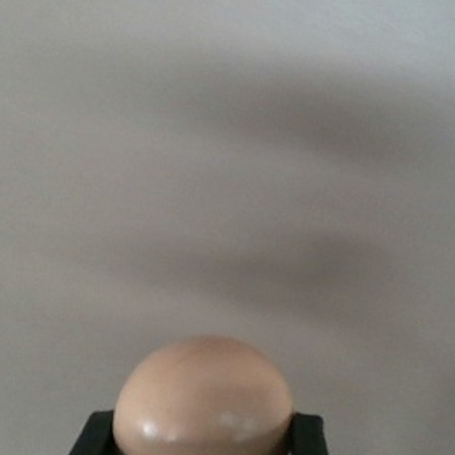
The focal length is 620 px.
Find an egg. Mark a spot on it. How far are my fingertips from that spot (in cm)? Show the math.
Where the fingertips would meet: at (209, 449), depth ~ 16.4 cm
Egg: at (203, 415), depth ~ 13.7 cm
Ahead = object depth - fingertip depth = 13.7 - 16.4 = -2.7 cm
Right of the fingertips ~ 0.1 cm
Down from the fingertips ~ -1.7 cm
Total distance = sqrt(ahead**2 + right**2 + down**2) = sqrt((-2.7)**2 + 0.1**2 + (-1.7)**2) = 3.2 cm
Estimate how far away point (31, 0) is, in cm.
33.5
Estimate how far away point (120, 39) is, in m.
0.334
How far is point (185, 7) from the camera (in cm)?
32.4
